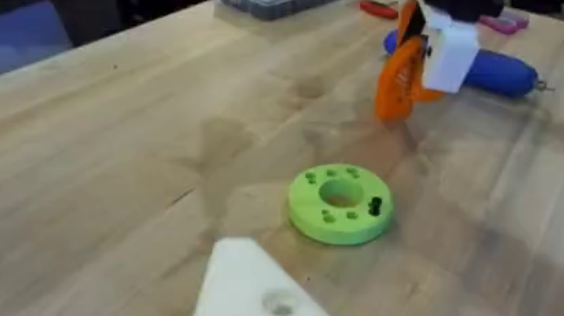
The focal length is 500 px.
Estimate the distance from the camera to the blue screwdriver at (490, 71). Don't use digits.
sixty-two centimetres
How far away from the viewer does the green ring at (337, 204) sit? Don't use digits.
forty-three centimetres
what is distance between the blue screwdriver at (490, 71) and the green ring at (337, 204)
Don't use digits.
thirty-one centimetres
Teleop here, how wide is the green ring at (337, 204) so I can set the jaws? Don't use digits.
nine centimetres
